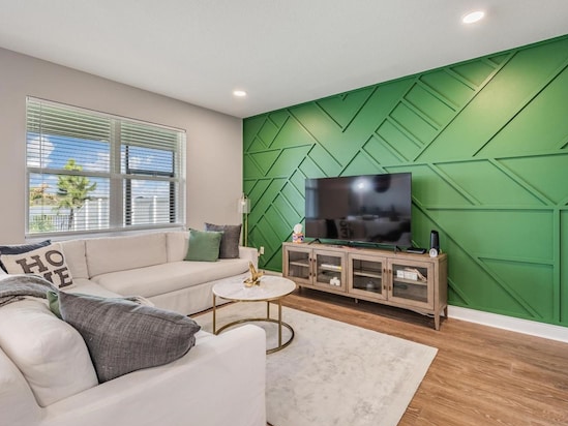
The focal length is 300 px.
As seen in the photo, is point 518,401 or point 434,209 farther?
point 434,209

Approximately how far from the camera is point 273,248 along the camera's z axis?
468 centimetres

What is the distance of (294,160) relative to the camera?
14.4ft

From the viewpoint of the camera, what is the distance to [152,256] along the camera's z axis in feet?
11.2

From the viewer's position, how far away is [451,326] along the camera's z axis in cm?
278

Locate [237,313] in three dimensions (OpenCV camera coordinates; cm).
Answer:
(-48, 106, 314)

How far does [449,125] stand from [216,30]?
94.8 inches

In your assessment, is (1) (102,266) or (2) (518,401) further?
(1) (102,266)

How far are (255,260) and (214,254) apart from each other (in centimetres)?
54

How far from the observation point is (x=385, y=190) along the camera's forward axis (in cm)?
320

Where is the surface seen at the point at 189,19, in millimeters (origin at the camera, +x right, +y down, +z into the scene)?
(-728, -1512, 2340)

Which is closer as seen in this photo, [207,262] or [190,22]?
[190,22]

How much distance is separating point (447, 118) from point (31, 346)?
138 inches

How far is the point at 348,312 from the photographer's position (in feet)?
10.4

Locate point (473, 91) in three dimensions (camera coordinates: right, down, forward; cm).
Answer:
(188, -121, 285)

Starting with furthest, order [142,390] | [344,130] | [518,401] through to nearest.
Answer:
[344,130], [518,401], [142,390]

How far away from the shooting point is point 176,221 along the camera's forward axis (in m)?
4.31

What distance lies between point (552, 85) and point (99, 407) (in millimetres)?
3687

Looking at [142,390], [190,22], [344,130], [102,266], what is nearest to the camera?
[142,390]

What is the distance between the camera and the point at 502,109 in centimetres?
269

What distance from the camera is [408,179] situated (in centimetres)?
304

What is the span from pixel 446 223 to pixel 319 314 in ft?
5.39

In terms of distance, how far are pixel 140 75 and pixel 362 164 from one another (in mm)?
2782
